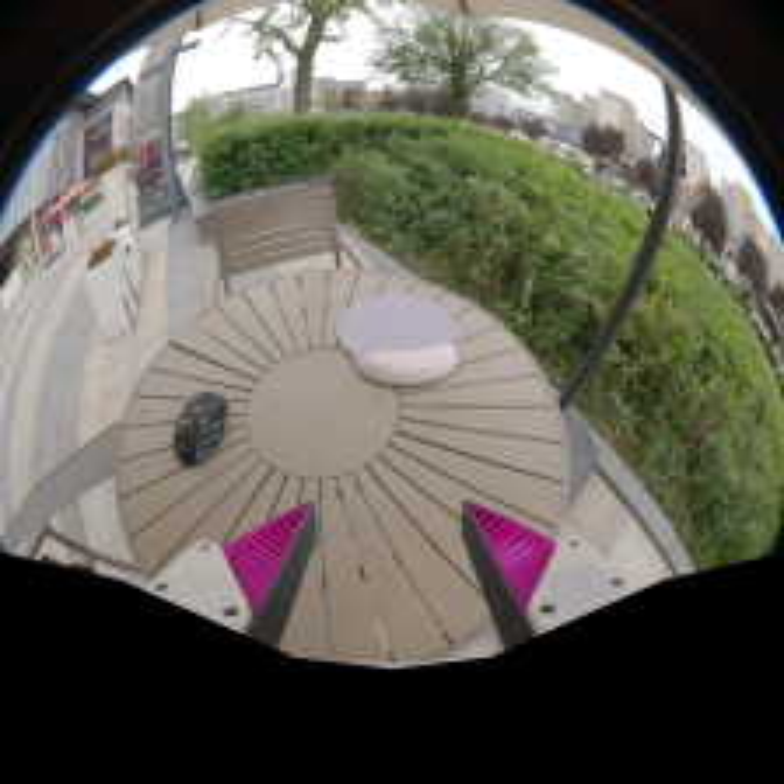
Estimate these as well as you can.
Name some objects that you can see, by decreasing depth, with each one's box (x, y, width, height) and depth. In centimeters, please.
- brown slatted chair: [210, 178, 154, 116]; 94.7 cm
- purple mouse pad: [336, 294, 122, 91]; 56.8 cm

